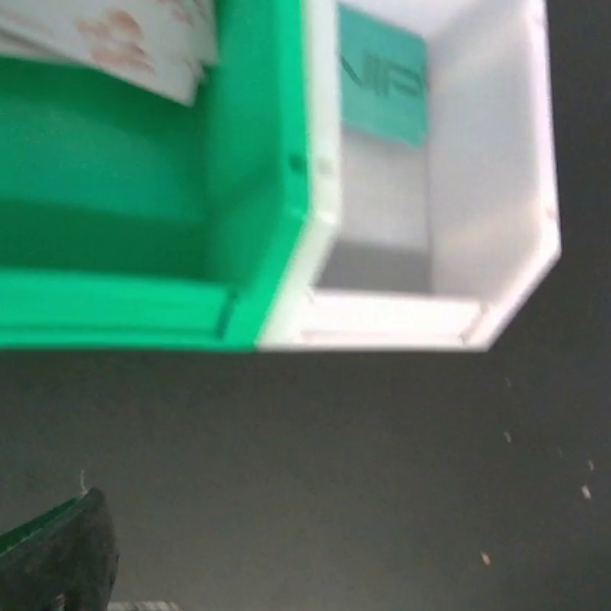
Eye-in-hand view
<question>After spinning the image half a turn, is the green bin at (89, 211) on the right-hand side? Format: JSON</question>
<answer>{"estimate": "yes"}</answer>
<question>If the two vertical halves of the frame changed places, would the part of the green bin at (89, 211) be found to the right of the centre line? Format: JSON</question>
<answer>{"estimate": "yes"}</answer>
